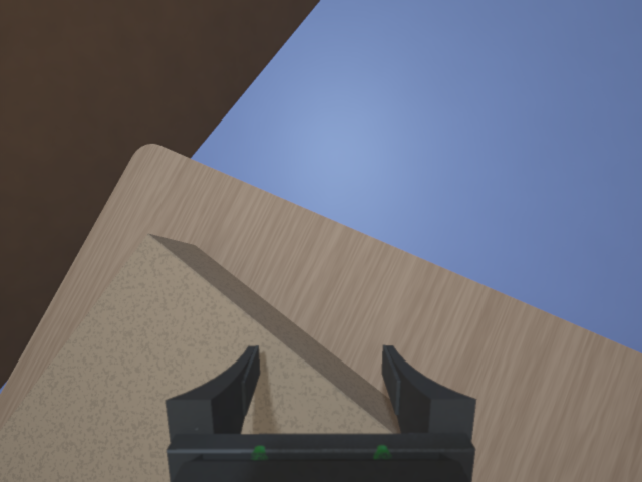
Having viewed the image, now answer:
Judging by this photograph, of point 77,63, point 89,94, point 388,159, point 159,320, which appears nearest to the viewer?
point 159,320

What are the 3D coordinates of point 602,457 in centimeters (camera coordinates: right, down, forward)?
(15.9, 12.2, 15.5)

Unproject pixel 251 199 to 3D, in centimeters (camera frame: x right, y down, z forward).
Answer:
(-5.3, -3.2, 21.0)

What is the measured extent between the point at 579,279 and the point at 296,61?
256 millimetres

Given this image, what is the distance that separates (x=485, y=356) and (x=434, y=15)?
253 mm

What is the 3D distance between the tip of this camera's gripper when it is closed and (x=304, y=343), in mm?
29

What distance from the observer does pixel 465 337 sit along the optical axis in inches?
6.86

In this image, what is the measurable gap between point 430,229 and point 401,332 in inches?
2.86

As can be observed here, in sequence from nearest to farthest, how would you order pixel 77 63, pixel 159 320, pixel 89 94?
pixel 159 320 → pixel 77 63 → pixel 89 94

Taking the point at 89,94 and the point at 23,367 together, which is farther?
the point at 89,94

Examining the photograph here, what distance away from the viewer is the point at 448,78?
20.6cm

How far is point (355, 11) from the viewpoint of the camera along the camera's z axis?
226 millimetres

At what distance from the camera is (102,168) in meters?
0.528

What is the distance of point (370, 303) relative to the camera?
186 mm

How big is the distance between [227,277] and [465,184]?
6.95 inches

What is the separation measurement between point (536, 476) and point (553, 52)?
0.909 feet

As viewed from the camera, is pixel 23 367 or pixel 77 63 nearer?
pixel 23 367

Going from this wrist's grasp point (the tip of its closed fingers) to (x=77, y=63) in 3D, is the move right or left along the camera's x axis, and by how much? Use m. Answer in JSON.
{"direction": "left", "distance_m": 0.358}

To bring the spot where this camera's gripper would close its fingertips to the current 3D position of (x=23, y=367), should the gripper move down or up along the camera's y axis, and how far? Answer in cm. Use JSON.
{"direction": "down", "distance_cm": 3.9}

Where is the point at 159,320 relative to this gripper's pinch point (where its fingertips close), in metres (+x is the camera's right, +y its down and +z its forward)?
(-0.089, -0.014, 0.016)

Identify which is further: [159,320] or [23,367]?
[23,367]

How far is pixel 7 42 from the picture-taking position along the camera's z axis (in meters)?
0.340

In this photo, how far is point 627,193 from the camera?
177 mm

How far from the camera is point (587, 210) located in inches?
7.03

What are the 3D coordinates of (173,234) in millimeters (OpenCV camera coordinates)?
(-115, -5, 214)

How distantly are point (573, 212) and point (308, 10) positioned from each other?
2.596 ft

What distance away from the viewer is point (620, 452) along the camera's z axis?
154 millimetres
